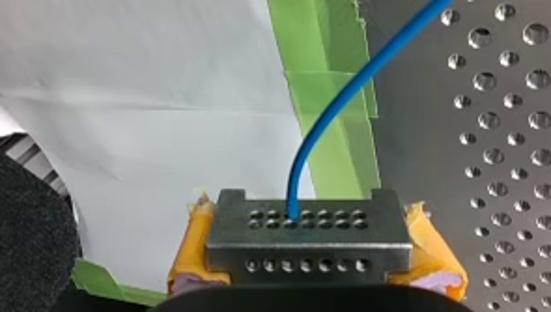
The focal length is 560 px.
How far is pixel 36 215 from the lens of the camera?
468 mm

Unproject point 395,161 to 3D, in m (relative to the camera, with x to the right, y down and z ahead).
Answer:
(0.060, 0.003, 0.278)

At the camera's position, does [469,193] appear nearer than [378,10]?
No

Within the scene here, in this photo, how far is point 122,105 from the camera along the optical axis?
1.180 ft

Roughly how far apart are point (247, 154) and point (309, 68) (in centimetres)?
8.1

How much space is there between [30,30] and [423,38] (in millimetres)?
250

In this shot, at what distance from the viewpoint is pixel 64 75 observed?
374 millimetres

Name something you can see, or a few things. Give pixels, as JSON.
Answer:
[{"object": "blue cable", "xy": [294, 189]}]

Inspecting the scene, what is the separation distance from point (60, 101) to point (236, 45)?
18.0 centimetres

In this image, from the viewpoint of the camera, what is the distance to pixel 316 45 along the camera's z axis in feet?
0.82

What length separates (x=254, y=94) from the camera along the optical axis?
291 mm

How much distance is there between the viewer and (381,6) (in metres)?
0.23

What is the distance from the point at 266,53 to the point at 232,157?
8.4 centimetres

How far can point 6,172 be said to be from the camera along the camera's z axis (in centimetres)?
46.6

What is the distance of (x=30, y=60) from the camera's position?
14.97 inches

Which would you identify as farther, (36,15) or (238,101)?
(36,15)

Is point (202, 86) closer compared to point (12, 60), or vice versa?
point (202, 86)

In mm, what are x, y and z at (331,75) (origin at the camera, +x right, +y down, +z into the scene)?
(26, -37, 259)
